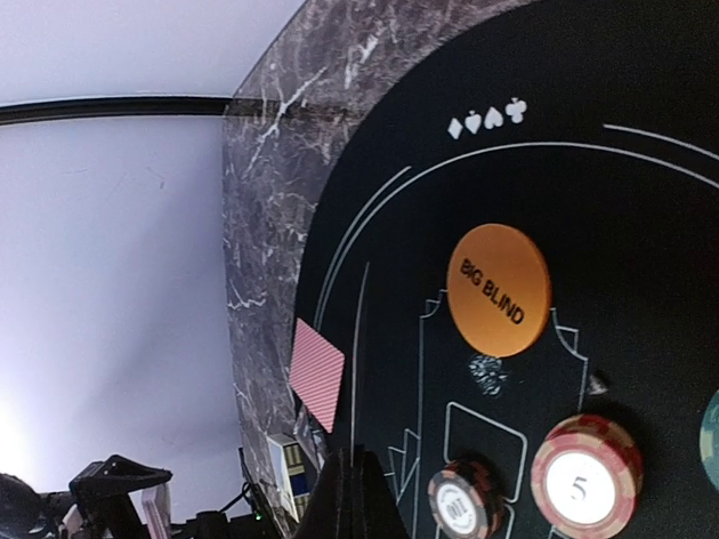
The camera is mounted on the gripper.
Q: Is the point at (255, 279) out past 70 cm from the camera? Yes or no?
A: No.
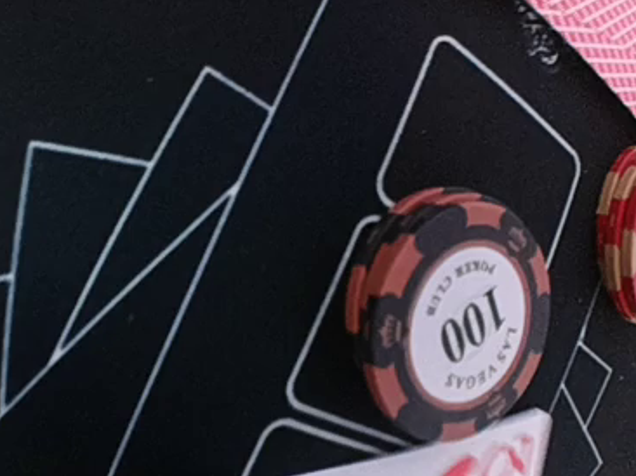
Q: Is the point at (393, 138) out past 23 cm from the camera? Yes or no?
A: No.
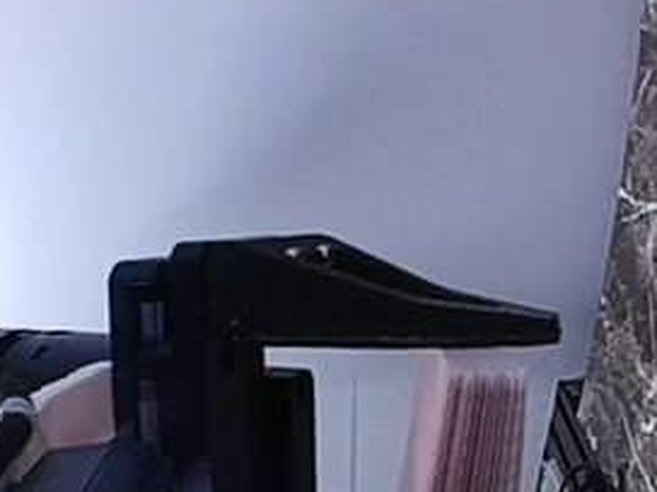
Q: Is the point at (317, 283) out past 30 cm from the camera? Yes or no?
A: No.
